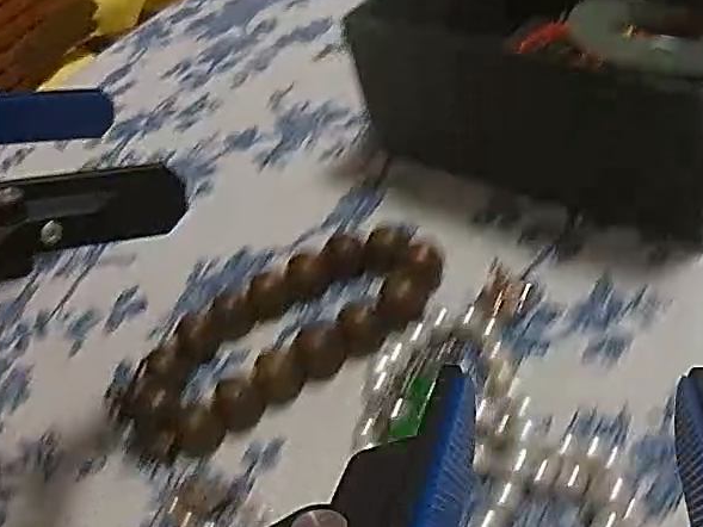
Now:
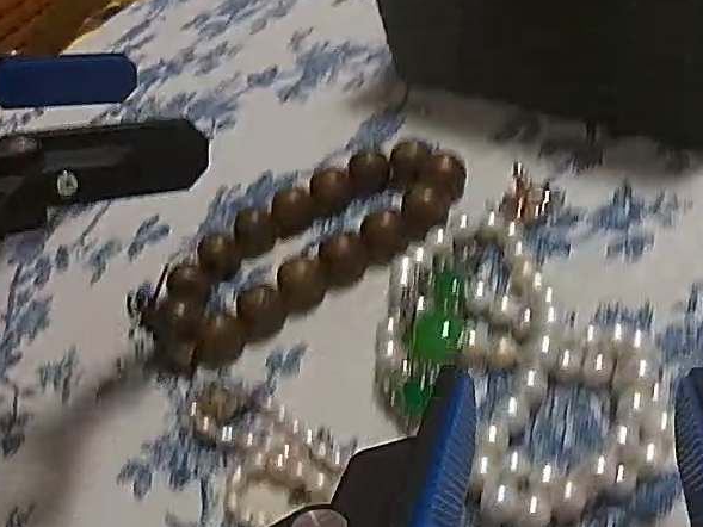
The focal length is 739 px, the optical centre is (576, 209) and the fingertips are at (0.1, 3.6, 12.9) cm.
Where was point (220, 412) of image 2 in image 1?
[201, 506]
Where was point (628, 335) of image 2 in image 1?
[603, 449]
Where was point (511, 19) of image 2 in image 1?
[491, 100]
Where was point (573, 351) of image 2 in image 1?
[548, 462]
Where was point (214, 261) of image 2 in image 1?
[191, 346]
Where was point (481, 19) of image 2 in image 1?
[461, 98]
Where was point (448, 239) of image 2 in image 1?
[425, 334]
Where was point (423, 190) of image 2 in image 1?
[400, 281]
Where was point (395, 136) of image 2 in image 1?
[373, 216]
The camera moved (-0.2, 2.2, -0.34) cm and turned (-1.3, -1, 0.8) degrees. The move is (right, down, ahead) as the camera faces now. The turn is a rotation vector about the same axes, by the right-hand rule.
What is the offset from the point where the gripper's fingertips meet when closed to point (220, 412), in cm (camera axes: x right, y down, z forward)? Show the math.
Match in image 1: (201, 506)
Lens distortion: too large to triangulate
Depth by eye ≈ 16.8 cm
Right of the camera ≈ -9.1 cm
Down from the camera ≈ 5.2 cm
Offset = (right, down, depth) − fingertips = (-9.1, 5.2, 16.8) − (0.1, 3.6, 12.9) = (-9.2, 1.6, 3.9) cm
Between the fingers? no
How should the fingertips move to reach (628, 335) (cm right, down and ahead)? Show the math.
Match in image 1: (603, 449)
Lens distortion: too large to triangulate
Depth by eye ≈ 16.6 cm
Right of the camera = (x − centre x) × depth / focal length = (628 − 576) × 16.6 / 739 = 1.2 cm
Down from the camera = (y − centre y) × depth / focal length = (335 − 209) × 16.6 / 739 = 2.8 cm
Offset = (right, down, depth) − fingertips = (1.2, 2.8, 16.6) − (0.1, 3.6, 12.9) = (1.1, -0.8, 3.7) cm
Between the fingers? no
